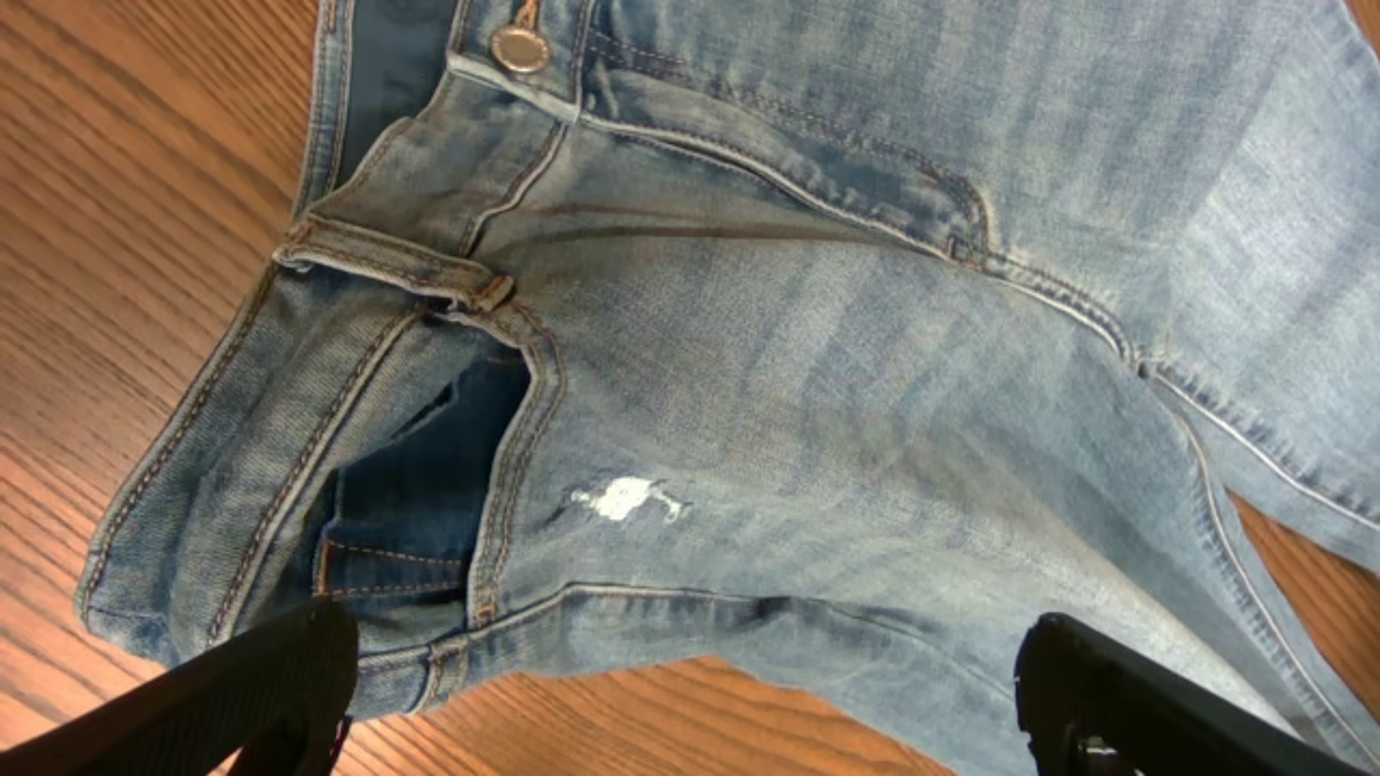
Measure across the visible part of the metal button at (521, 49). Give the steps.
Actual span ≈ 1.7 cm
Edge pixels: (492, 49), (548, 49)
Span in pixels = 548 - 492 = 56 px
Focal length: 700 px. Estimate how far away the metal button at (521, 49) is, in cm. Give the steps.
Distance = focal length × actual span / span in pixels = 700 × 1.7 / 56 = 21.2 cm
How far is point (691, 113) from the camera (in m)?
0.242
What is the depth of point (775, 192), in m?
0.255
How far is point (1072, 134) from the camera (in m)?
0.267
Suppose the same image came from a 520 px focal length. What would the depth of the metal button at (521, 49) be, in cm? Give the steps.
Distance = focal length × actual span / span in pixels = 520 × 1.7 / 56 = 15.8 cm
